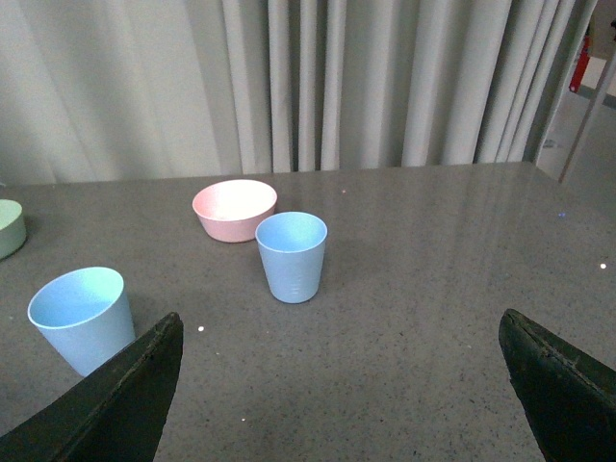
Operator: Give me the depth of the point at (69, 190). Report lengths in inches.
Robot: 26.8 in.
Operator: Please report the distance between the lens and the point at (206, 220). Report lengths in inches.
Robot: 20.4 in.
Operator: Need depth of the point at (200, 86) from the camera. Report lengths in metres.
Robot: 0.629 m.
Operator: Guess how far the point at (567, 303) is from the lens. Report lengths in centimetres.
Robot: 42.6 cm.
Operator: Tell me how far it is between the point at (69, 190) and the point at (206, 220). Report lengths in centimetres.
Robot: 33.7 cm.
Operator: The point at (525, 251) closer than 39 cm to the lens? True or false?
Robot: False.
